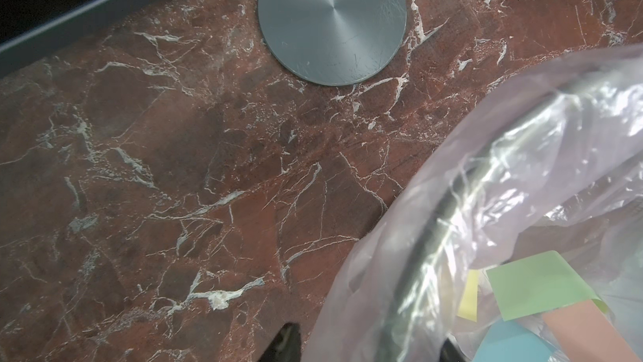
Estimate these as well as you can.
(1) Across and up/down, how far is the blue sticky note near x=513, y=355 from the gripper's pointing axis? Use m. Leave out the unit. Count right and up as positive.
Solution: [0.139, -0.149]
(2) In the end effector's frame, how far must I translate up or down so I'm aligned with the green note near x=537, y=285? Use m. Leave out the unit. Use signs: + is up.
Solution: -0.069
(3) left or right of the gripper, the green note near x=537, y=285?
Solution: right
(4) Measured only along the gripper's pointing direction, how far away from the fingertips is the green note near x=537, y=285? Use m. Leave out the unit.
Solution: 0.086
